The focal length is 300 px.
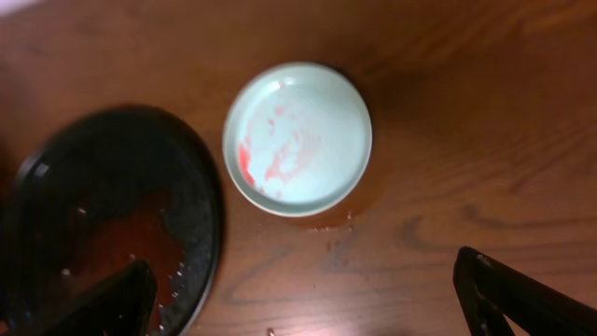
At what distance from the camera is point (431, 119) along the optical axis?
1.200ft

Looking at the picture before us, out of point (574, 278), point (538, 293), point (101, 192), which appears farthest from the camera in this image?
point (101, 192)

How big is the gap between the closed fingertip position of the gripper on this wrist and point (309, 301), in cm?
29.4

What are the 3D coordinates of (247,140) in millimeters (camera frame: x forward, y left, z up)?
(404, 64, 35)

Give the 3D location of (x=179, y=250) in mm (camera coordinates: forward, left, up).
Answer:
(400, 154, -111)

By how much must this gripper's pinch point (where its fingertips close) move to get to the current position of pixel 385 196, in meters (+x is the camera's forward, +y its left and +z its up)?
(0.267, -0.108, -0.001)

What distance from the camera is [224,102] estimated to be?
0.430 meters

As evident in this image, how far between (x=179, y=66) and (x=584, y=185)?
0.532 metres

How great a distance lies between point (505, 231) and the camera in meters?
0.330

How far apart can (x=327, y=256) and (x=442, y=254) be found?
0.130 metres

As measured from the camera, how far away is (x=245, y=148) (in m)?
0.403

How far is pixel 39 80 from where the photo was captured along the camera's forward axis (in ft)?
1.671

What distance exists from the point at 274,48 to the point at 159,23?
20.2 centimetres

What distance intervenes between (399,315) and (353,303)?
5.2 cm

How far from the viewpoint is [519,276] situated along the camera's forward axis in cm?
7.2

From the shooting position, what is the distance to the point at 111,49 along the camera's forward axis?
488 mm

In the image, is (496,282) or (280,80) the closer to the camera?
(496,282)

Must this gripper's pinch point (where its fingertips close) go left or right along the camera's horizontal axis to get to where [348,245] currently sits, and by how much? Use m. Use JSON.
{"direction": "right", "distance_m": 0.063}

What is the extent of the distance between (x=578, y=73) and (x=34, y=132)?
2.525ft

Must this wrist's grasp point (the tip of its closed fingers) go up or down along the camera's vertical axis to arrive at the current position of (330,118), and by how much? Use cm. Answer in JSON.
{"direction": "up", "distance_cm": 9.6}

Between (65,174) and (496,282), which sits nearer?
(496,282)

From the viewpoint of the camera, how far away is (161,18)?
0.477 m

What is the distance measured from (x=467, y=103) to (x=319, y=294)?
290mm

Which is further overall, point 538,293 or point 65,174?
point 65,174

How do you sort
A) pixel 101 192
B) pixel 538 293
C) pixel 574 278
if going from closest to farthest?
1. pixel 538 293
2. pixel 574 278
3. pixel 101 192

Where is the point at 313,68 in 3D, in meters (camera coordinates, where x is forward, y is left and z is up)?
(0.376, -0.022, 0.122)

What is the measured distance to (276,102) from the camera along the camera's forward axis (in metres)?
0.397
